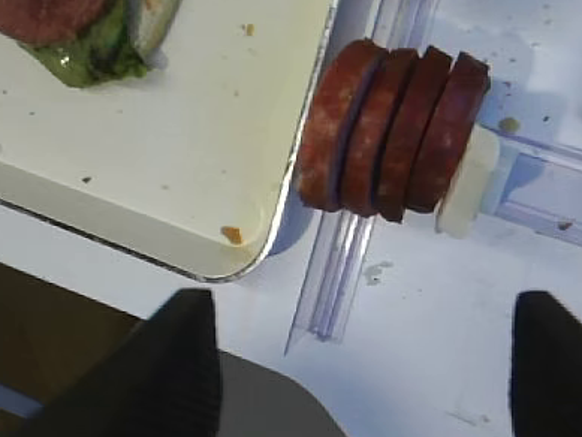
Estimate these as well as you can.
In terms of distance from the camera, by what margin does the spot at <241, 391> exceed the spot at <81, 112>? 5.4 centimeters
what is the distance from camera to the spot at <17, 347> minus the distance to the spot at <274, 255> 108.1 centimeters
farther from camera: the spot at <171, 104> than the spot at <6, 364>? no
How far would I have to move to get from the spot at <81, 112> to the spot at <273, 273> in a straight line? 11.8 centimeters
